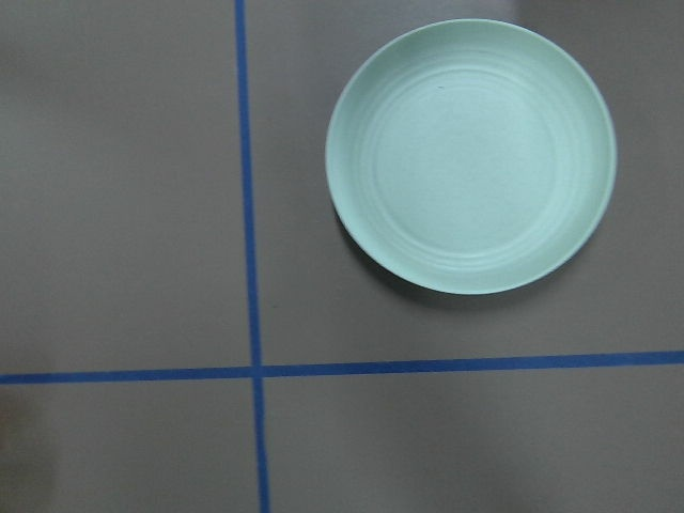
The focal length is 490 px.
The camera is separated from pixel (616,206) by forty-one centimetres.
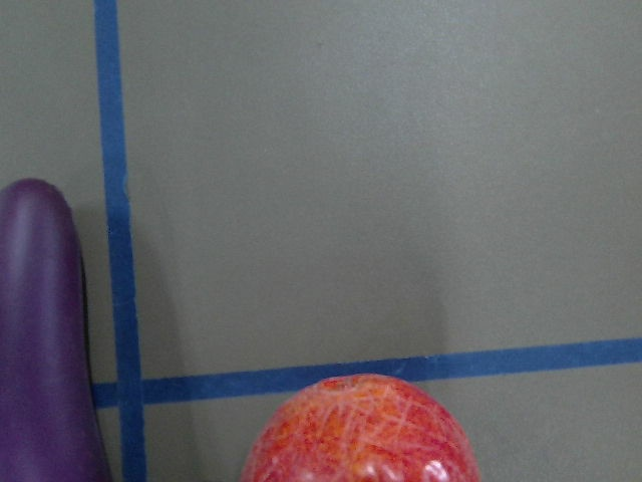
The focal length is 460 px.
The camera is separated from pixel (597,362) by nineteen centimetres.
